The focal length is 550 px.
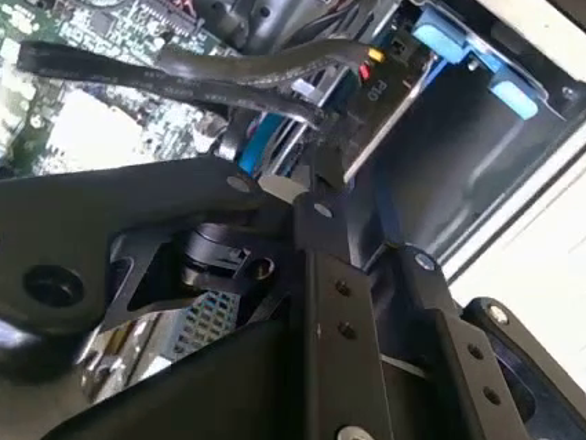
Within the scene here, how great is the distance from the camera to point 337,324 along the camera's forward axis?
8.3 cm

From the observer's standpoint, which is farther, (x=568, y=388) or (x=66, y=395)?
(x=568, y=388)

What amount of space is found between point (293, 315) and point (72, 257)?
0.114 feet

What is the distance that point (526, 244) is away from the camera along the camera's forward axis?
14.83 inches

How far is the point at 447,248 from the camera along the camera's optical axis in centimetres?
20.4

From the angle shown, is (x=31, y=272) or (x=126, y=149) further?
(x=126, y=149)

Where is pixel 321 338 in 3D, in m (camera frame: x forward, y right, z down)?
(0.079, 0.004, 0.017)

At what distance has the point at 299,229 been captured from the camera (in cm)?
10.9

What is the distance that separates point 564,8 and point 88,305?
141 millimetres

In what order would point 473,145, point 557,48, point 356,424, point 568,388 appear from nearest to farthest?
1. point 356,424
2. point 568,388
3. point 557,48
4. point 473,145

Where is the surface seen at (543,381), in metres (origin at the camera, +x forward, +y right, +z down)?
(0.098, 0.046, 0.030)

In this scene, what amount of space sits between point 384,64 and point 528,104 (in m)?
0.047

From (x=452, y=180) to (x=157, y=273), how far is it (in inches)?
6.32

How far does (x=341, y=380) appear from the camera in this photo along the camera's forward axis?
7.3 centimetres

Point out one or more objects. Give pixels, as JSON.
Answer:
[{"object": "flat black cable", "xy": [200, 65]}]

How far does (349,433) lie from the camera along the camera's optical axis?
66mm

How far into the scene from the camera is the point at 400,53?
0.171m

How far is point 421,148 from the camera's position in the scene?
269 mm
